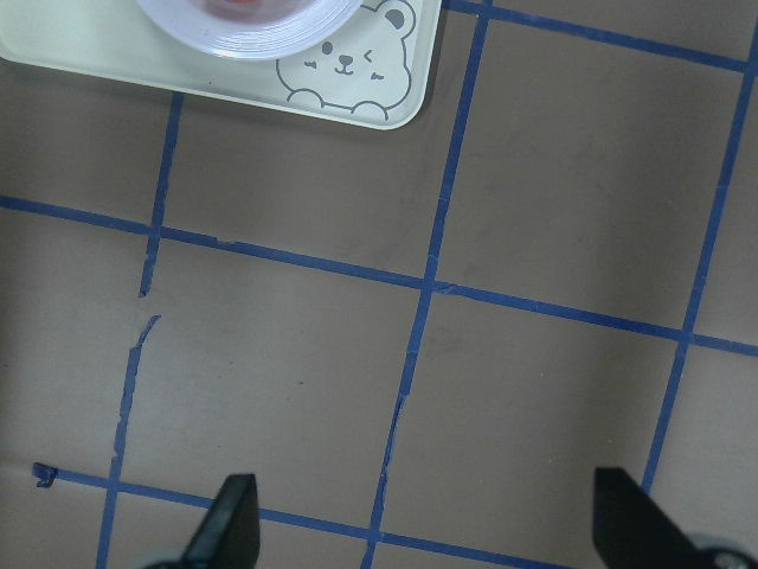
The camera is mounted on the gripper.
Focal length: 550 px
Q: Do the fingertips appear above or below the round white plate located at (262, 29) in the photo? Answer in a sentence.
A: In the photo, the fingertips are below the round white plate located at (262, 29).
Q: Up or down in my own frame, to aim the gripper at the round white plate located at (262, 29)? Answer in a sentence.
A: In the gripper's frame, pointing straight at the round white plate located at (262, 29) requires the gripper to move up.
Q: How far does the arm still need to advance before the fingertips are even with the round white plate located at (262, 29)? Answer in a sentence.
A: The remaining forward travel before the fingers are even with the round white plate located at (262, 29) is 328 mm.
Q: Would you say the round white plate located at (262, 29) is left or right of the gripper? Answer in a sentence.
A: With respect to the fingers, the round white plate located at (262, 29) is located on the left.
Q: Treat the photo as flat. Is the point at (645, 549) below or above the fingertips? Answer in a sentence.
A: The point at (645, 549) appears below the fingertips in the photo.
